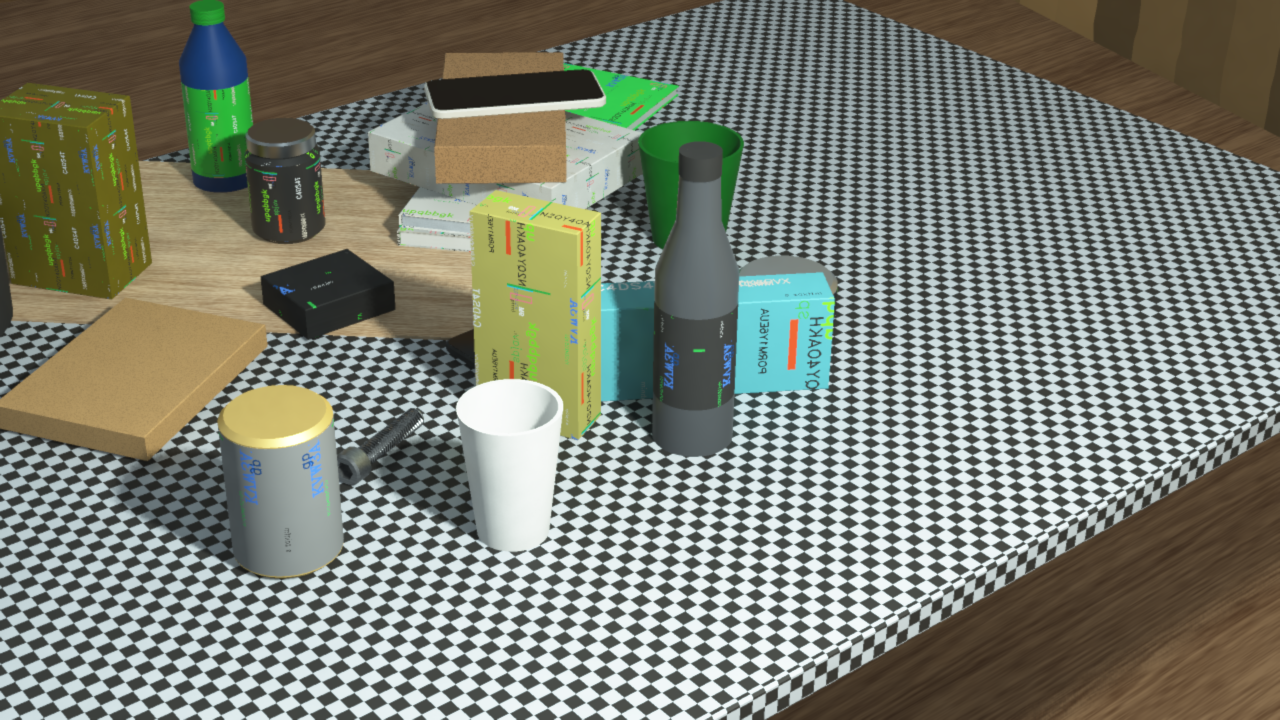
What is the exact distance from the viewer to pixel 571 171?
164.5 cm

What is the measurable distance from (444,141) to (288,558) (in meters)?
0.49

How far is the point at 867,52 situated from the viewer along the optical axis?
2088 mm

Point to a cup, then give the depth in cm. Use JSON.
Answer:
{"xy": [511, 459], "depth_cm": 123.8}

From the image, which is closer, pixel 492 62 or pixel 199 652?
pixel 199 652

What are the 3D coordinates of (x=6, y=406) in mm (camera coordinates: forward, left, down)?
(1393, 465, 34)

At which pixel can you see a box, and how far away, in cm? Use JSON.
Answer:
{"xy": [71, 191], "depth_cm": 153.4}

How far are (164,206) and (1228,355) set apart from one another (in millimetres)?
940

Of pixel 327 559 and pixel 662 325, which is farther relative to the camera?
pixel 662 325

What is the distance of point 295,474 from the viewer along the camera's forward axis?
1215 mm

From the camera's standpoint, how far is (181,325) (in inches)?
59.02

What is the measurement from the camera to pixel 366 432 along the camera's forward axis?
141.2 cm

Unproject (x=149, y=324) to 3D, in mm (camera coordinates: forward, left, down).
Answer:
(1500, 388, -28)

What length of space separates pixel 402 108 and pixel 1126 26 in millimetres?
2494

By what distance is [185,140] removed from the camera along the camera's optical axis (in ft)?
11.92

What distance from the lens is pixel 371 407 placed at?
4.732 feet

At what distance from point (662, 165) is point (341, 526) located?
1.612 feet

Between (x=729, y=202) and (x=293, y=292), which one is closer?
(x=293, y=292)

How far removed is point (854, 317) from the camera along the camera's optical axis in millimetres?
1572
